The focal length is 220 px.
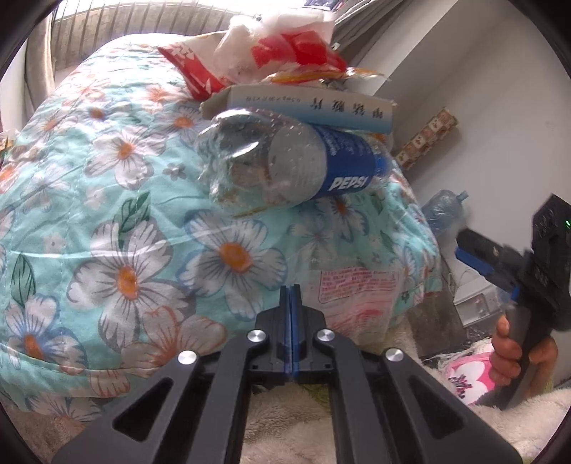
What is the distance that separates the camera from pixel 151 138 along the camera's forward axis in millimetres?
160

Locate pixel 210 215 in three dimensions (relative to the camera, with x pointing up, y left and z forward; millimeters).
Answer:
(17, 52, 146)

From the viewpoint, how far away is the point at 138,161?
0.141 meters

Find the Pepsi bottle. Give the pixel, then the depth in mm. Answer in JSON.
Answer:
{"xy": [286, 162], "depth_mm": 144}

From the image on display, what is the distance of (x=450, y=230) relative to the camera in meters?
1.464

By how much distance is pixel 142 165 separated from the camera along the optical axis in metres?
0.140

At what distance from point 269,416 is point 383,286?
0.172 meters

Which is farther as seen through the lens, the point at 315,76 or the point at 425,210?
the point at 425,210

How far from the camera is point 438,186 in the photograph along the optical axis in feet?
4.805

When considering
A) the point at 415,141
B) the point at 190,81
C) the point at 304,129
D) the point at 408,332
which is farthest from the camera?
the point at 415,141

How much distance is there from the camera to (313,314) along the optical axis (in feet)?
0.320

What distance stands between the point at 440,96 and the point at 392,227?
189.1cm

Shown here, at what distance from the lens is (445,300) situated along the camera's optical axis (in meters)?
1.232

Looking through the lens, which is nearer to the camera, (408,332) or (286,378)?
(286,378)

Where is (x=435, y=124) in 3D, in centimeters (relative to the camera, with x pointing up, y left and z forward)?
(85.8, -111.0, 117.6)

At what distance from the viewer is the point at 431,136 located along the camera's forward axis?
123.8cm

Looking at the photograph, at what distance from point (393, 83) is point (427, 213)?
99.3 cm

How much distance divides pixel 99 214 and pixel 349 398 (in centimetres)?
16.2
